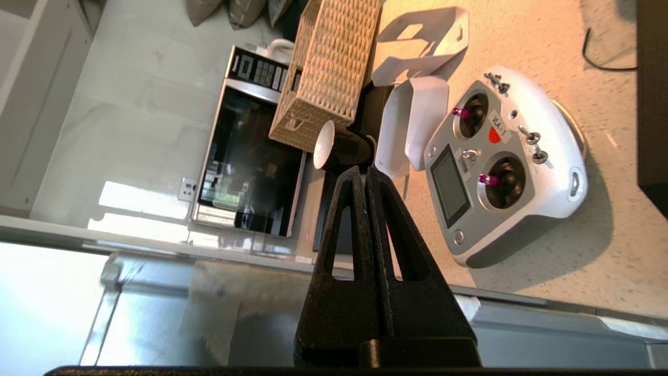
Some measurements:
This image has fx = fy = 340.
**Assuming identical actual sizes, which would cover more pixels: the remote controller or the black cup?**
The remote controller

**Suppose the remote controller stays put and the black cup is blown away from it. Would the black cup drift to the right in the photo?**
No

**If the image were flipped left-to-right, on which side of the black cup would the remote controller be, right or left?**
Left

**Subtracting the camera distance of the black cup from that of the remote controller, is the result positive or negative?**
Negative

